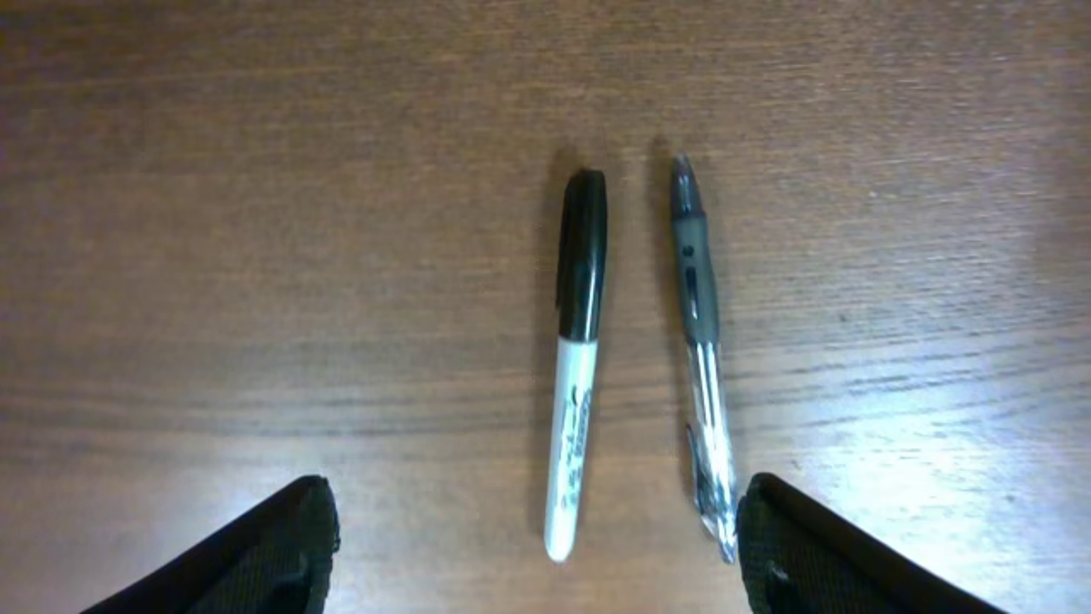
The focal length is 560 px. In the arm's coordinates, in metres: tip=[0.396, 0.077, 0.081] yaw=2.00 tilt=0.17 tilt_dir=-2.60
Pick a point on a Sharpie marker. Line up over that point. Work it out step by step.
Sharpie marker: at (582, 265)
Where the gripper would land: (549, 335)
Gap right in the picture ≈ 0.009 m
Gap up in the picture ≈ 0.026 m
Picture right, in the arm's axes = (cos(yaw), sin(yaw)) = (cos(2.00), sin(2.00)) = (-0.416, 0.909)
Picture up, in the arm's axes = (-sin(yaw), cos(yaw)) = (-0.909, -0.416)
Move = gap right × picture right + gap up × picture up = 0.009 × (-0.416, 0.909) + 0.026 × (-0.909, -0.416) = (-0.027, -0.003) m
Target = tip + move = (0.396, 0.077) + (-0.027, -0.003) = (0.369, 0.074) m
Distance to move = √((-0.027)² + (-0.003)²) = 0.027 m
Lined up before moving (within 0.02 m)? 0.027 ≥ 0.02, so no
